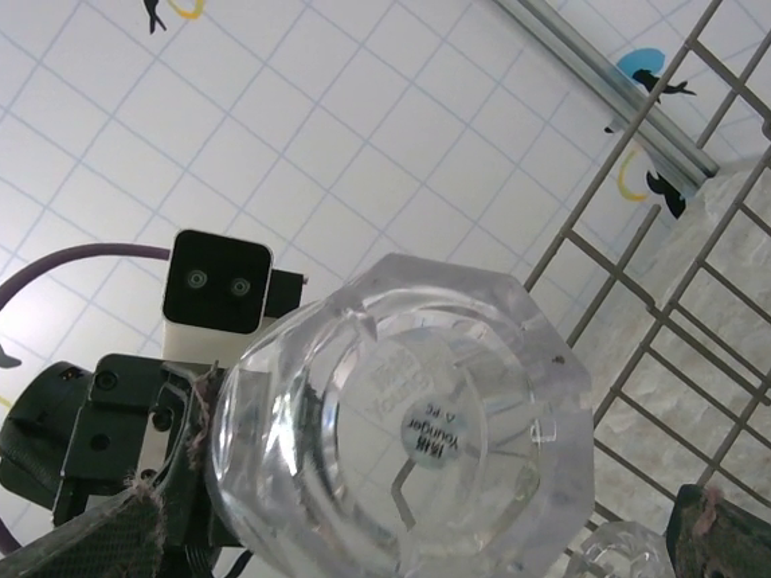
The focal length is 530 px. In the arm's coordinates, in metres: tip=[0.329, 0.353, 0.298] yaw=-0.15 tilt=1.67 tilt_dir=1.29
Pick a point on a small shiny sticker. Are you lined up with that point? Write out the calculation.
Small shiny sticker: pixel (433, 424)
Spot straight below the gripper: (419, 519)
Gap right in the image ≈ 0.015 m
Gap up in the image ≈ 0.004 m
Image right, in the arm's axes = (cos(yaw), sin(yaw)) = (cos(-0.15), sin(-0.15)) = (0.989, -0.149)
Image up, in the arm's axes = (-sin(yaw), cos(yaw)) = (0.149, 0.989)
Move = gap right × image right + gap up × image up = 0.015 × (0.989, -0.149) + 0.004 × (0.149, 0.989) = (0.015, 0.002) m
New position = tip + move = (0.329, 0.353) + (0.015, 0.002) = (0.344, 0.355) m
Distance to move = √(0.015² + 0.002²) = 0.015 m
Lined up (within 0.02 m)? 0.015 < 0.02, so yes
